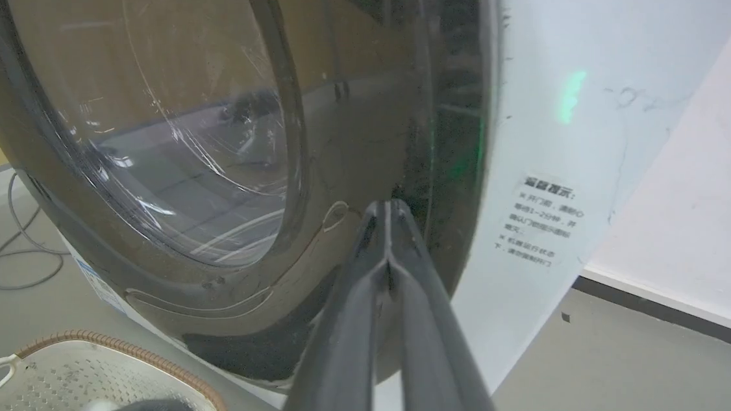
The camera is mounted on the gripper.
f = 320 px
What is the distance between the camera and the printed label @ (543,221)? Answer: around 6.4 inches
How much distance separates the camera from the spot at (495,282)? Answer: around 7.7 inches
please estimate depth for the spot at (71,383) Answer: around 17.5 inches
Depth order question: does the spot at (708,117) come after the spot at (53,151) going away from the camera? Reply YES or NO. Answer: YES
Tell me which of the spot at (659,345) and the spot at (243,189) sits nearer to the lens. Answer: the spot at (243,189)
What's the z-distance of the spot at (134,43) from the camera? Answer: around 11.3 inches
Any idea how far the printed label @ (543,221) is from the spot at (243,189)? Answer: around 10.1 inches
